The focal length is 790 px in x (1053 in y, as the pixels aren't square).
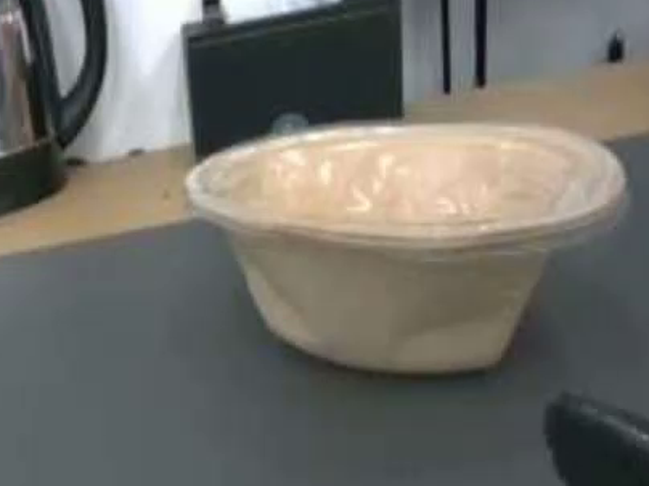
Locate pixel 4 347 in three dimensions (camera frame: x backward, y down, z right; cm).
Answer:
(-41.0, 4.2, -17.4)

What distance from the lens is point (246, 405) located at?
1.116 feet

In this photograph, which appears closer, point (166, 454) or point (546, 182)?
point (166, 454)

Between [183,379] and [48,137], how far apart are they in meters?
0.39

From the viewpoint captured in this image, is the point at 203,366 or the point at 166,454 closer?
the point at 166,454

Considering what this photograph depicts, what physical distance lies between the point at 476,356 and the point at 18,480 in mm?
191

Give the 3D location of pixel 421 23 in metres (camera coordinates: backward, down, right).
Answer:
(-2.544, -0.477, 0.274)

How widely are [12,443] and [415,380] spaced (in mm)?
175

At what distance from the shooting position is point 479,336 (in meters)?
0.33

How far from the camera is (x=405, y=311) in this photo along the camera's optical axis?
32.7 cm

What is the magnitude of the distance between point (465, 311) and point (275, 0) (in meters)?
0.46

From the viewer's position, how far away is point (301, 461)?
301 mm

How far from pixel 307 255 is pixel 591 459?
0.22m

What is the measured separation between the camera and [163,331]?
41.1 cm

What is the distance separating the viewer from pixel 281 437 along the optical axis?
31.5 cm

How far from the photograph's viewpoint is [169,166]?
0.74 metres

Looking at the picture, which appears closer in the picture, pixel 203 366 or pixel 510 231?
pixel 510 231

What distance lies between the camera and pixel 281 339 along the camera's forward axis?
391 millimetres

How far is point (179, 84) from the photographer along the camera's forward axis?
80.0 cm

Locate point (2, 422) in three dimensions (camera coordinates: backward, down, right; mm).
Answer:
(-338, 61, -145)

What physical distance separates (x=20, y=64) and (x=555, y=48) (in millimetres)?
2287
